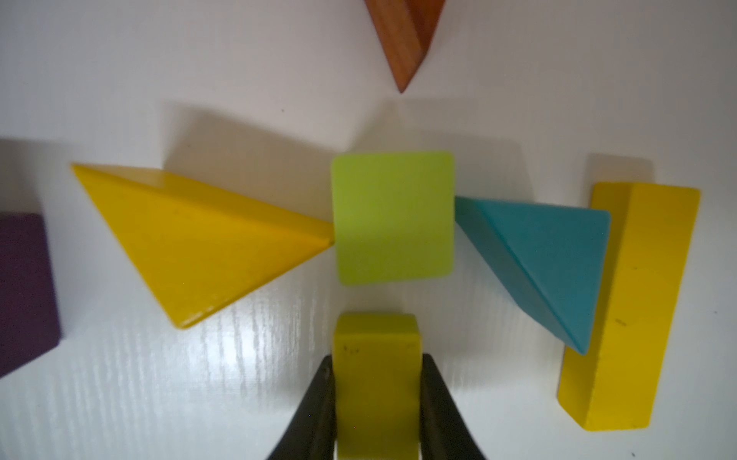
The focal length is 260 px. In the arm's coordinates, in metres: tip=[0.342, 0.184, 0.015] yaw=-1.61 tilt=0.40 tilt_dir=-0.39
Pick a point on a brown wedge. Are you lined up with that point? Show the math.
Brown wedge: at (403, 36)
Going straight down, the gripper lands at: (376, 372)
Error right in the image ≈ 0.005 m
Error up in the image ≈ 0.103 m
Image right, in the arm's axes = (cos(yaw), sin(yaw)) = (cos(-1.61), sin(-1.61)) = (-0.039, -0.999)
Image up, in the arm's axes = (-sin(yaw), cos(yaw)) = (0.999, -0.039)
Move = error right · image right + error up · image up = 0.005 · (-0.039, -0.999) + 0.103 · (0.999, -0.039) = (0.103, -0.009) m
Goal = tip + move = (0.342, 0.184) + (0.103, -0.009) = (0.445, 0.175) m
Distance to move = √(0.103² + (-0.009)²) = 0.103 m
Lined up (within 0.02 m)? 0.103 ≥ 0.02, so no
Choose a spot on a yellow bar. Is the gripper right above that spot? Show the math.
Yellow bar: at (376, 378)
Going straight down, the gripper lands at: (376, 372)
Error right in the image ≈ -0.001 m
Error up in the image ≈ 0.006 m (as if seen from straight overhead; perspective puts the point's pixel below the landing spot)
Image right, in the arm's axes = (cos(yaw), sin(yaw)) = (cos(-1.61), sin(-1.61)) = (-0.039, -0.999)
Image up, in the arm's axes = (-sin(yaw), cos(yaw)) = (0.999, -0.039)
Move = error right · image right + error up · image up = -0.001 · (-0.039, -0.999) + 0.006 · (0.999, -0.039) = (0.006, 0.001) m
Goal = tip + move = (0.342, 0.184) + (0.006, 0.001) = (0.348, 0.185) m
Distance to move = √(0.006² + 0.001²) = 0.006 m
Lined up (within 0.02 m)? 0.006 < 0.02, so yes
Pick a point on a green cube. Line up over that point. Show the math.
Green cube: at (392, 217)
Going straight down, the gripper lands at: (376, 372)
Error right in the image ≈ 0.001 m
Error up in the image ≈ 0.055 m
Image right, in the arm's axes = (cos(yaw), sin(yaw)) = (cos(-1.61), sin(-1.61)) = (-0.039, -0.999)
Image up, in the arm's axes = (-sin(yaw), cos(yaw)) = (0.999, -0.039)
Move = error right · image right + error up · image up = 0.001 · (-0.039, -0.999) + 0.055 · (0.999, -0.039) = (0.055, -0.003) m
Goal = tip + move = (0.342, 0.184) + (0.055, -0.003) = (0.397, 0.181) m
Distance to move = √(0.055² + (-0.003)²) = 0.055 m
Lined up before the move (within 0.02 m)? 0.055 ≥ 0.02, so no
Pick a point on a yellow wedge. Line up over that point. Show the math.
Yellow wedge: at (208, 242)
Going straight down, the gripper lands at: (376, 372)
Error right in the image ≈ -0.047 m
Error up in the image ≈ 0.048 m
Image right, in the arm's axes = (cos(yaw), sin(yaw)) = (cos(-1.61), sin(-1.61)) = (-0.039, -0.999)
Image up, in the arm's axes = (-sin(yaw), cos(yaw)) = (0.999, -0.039)
Move = error right · image right + error up · image up = -0.047 · (-0.039, -0.999) + 0.048 · (0.999, -0.039) = (0.050, 0.045) m
Goal = tip + move = (0.342, 0.184) + (0.050, 0.045) = (0.392, 0.229) m
Distance to move = √(0.050² + 0.045²) = 0.067 m
Lined up before the move (within 0.02 m)? 0.067 ≥ 0.02, so no
